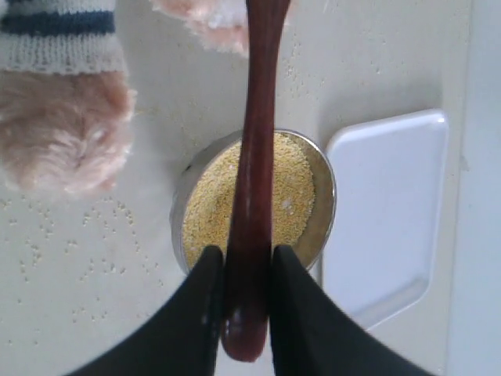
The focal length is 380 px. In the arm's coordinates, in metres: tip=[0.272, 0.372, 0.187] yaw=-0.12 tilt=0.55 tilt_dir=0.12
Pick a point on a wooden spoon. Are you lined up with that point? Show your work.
Wooden spoon: pixel (249, 242)
Spot straight below the gripper: (108, 160)
Offset right in the image: about -0.005 m (measured parallel to the ground, though from here the point appears right of the landing spot)
Offset up in the image: about 0.015 m (measured parallel to the ground, though from here the point appears below the landing spot)
Image right, in the arm's axes = (cos(yaw), sin(yaw)) = (cos(-0.12), sin(-0.12)) = (0.993, -0.120)
Image up, in the arm's axes = (-sin(yaw), cos(yaw)) = (0.120, 0.993)
Move = offset right * image right + offset up * image up = -0.005 * (0.993, -0.120) + 0.015 * (0.120, 0.993) = (-0.003, 0.015) m
Goal = tip + move = (0.272, 0.372) + (-0.003, 0.015) = (0.269, 0.387) m
Distance to move = sqrt((-0.003)^2 + 0.015^2) = 0.015 m
Lined up (within 0.02 m)? 0.015 < 0.02, so yes
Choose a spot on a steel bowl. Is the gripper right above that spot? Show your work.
Steel bowl: pixel (310, 244)
Spot straight below the gripper: (108, 160)
Offset right in the image: about 0.148 m
Offset up in the image: about -0.075 m
Image right, in the arm's axes = (cos(yaw), sin(yaw)) = (cos(-0.12), sin(-0.12)) = (0.993, -0.120)
Image up, in the arm's axes = (-sin(yaw), cos(yaw)) = (0.120, 0.993)
Move = offset right * image right + offset up * image up = 0.148 * (0.993, -0.120) + (-0.075) * (0.120, 0.993) = (0.138, -0.092) m
Goal = tip + move = (0.272, 0.372) + (0.138, -0.092) = (0.410, 0.280) m
Distance to move = sqrt(0.138^2 + (-0.092)^2) = 0.166 m
Lined up (within 0.02 m)? 0.166 >= 0.02, so no
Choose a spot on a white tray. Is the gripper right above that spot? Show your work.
White tray: pixel (388, 162)
Spot straight below the gripper: (108, 160)
Offset right in the image: about 0.306 m
Offset up in the image: about -0.029 m
Image right, in the arm's axes = (cos(yaw), sin(yaw)) = (cos(-0.12), sin(-0.12)) = (0.993, -0.120)
Image up, in the arm's axes = (-sin(yaw), cos(yaw)) = (0.120, 0.993)
Move = offset right * image right + offset up * image up = 0.306 * (0.993, -0.120) + (-0.029) * (0.120, 0.993) = (0.300, -0.066) m
Goal = tip + move = (0.272, 0.372) + (0.300, -0.066) = (0.572, 0.306) m
Distance to move = sqrt(0.300^2 + (-0.066)^2) = 0.307 m
Lined up (within 0.02 m)? 0.307 >= 0.02, so no
